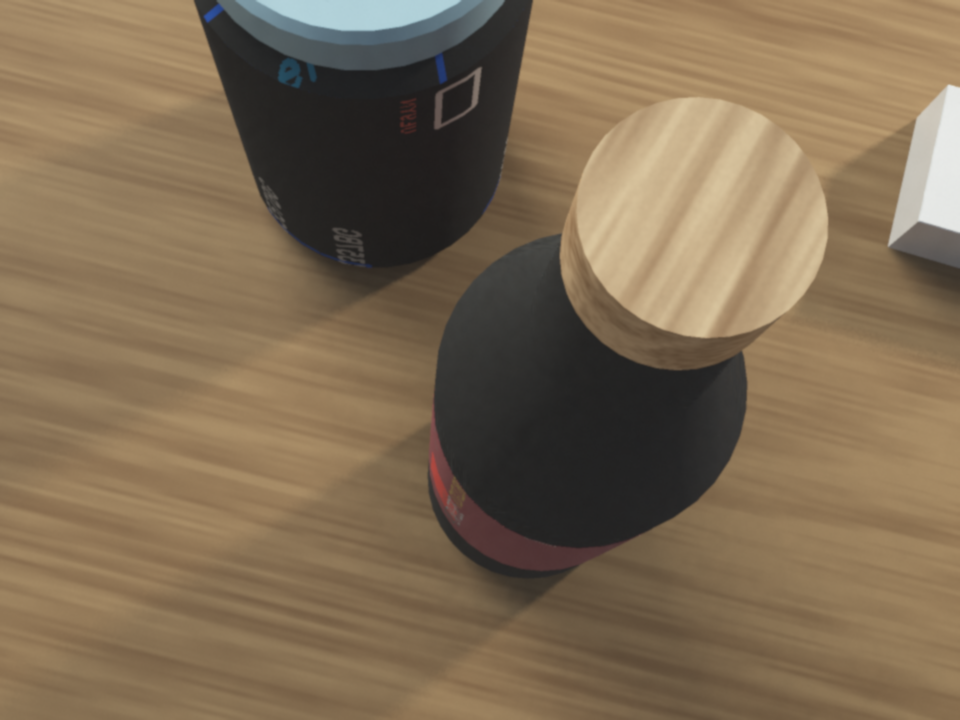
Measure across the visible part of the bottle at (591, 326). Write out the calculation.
Actual size ~ 5.4 cm
Endpoints: (480, 275), (746, 398)
Apparent size = sqrt((746 - 480)**2 + (398 - 275)**2) = 293 px
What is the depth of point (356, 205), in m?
0.325
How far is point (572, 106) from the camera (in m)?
0.399
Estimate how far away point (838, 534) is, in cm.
37.2
